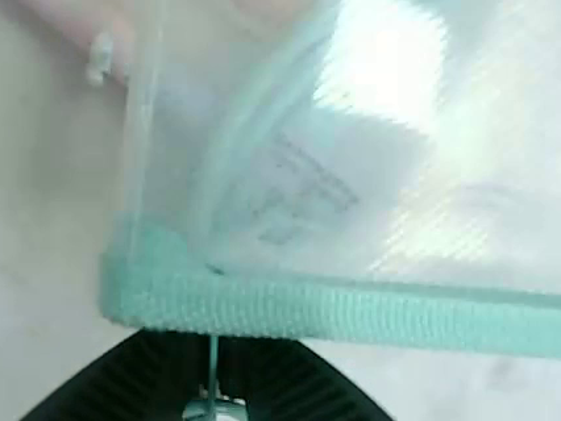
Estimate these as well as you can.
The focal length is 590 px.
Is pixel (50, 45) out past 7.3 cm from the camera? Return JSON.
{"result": true}
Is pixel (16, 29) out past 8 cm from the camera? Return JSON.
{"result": true}
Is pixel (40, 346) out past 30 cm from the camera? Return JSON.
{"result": false}
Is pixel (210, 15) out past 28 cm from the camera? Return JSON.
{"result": false}
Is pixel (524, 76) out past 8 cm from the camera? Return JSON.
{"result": true}
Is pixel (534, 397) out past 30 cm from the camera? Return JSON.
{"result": false}
